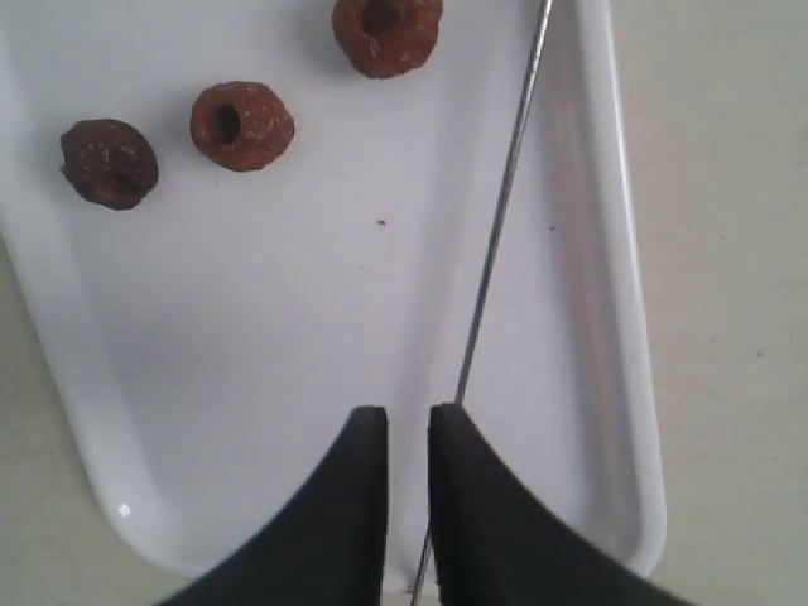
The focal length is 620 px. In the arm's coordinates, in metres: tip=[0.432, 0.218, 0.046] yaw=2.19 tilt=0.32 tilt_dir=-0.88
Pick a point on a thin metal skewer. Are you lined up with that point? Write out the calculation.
Thin metal skewer: at (539, 37)
Spot straight below the gripper: (473, 322)
Gap right in the picture ≈ 0.010 m
Gap up in the picture ≈ 0.075 m
Picture right, in the arm's axes = (cos(yaw), sin(yaw)) = (cos(2.19), sin(2.19)) = (-0.580, 0.814)
Picture up, in the arm's axes = (-sin(yaw), cos(yaw)) = (-0.814, -0.580)
Move = gap right × picture right + gap up × picture up = 0.010 × (-0.580, 0.814) + 0.075 × (-0.814, -0.580) = (-0.067, -0.035) m
New position = tip + move = (0.432, 0.218) + (-0.067, -0.035) = (0.365, 0.183) m
Length of the move = √((-0.067)² + (-0.035)²) = 0.076 m
Lined up (within 0.02 m)? 0.076 ≥ 0.02, so no
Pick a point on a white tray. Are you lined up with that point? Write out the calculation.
White tray: at (217, 321)
Spot straight below the gripper: (473, 322)
Gap right in the picture ≈ -0.083 m
Gap up in the picture ≈ -0.013 m
Picture right, in the arm's axes = (cos(yaw), sin(yaw)) = (cos(2.19), sin(2.19)) = (-0.580, 0.814)
Picture up, in the arm's axes = (-sin(yaw), cos(yaw)) = (-0.814, -0.580)
Move = gap right × picture right + gap up × picture up = -0.083 × (-0.580, 0.814) + (-0.013) × (-0.814, -0.580) = (0.059, -0.060) m
New position = tip + move = (0.432, 0.218) + (0.059, -0.060) = (0.491, 0.158) m
Length of the move = √(0.059² + (-0.060)²) = 0.084 m
Lined up (within 0.02 m)? 0.084 ≥ 0.02, so no
